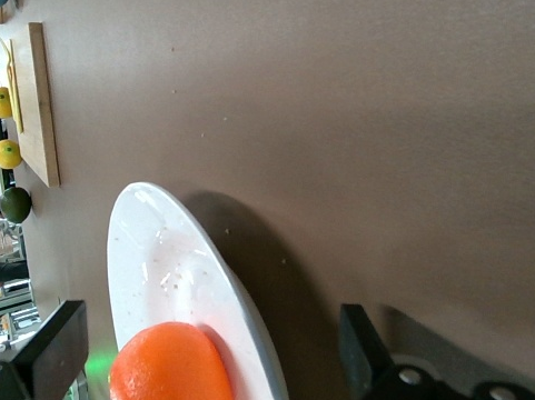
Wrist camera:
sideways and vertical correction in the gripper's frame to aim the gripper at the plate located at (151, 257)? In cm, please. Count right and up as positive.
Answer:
-5.2, -2.4
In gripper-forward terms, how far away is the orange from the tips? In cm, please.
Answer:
4.5
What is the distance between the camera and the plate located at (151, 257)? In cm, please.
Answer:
29.5
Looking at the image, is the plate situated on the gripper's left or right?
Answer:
left
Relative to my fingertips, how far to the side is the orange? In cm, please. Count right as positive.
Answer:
-2.6
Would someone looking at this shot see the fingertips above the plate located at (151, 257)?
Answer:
no
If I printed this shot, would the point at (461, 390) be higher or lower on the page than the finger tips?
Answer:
lower
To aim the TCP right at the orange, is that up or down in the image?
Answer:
down
